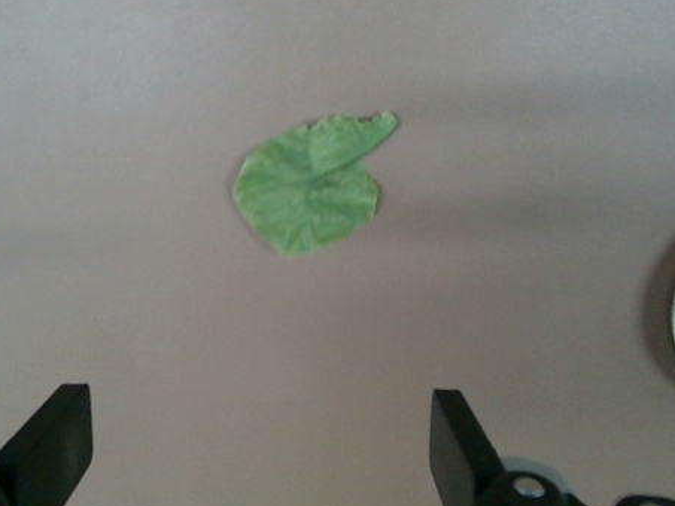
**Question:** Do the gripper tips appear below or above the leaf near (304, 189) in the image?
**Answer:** The gripper tips appear below the leaf near (304, 189) in the image.

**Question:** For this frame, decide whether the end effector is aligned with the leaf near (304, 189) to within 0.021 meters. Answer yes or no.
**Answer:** no

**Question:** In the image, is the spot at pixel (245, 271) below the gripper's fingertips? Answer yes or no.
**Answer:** No.

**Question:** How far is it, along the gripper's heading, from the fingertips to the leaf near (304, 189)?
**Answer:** Around 12.9 inches to go.

